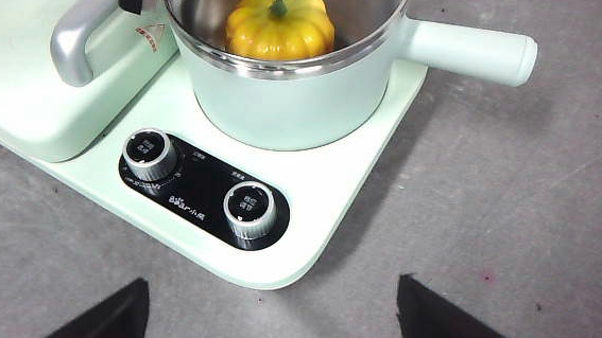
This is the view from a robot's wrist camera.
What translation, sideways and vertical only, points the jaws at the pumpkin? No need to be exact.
7 mm to the right / 52 mm up
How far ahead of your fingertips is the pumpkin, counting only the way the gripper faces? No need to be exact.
251 mm
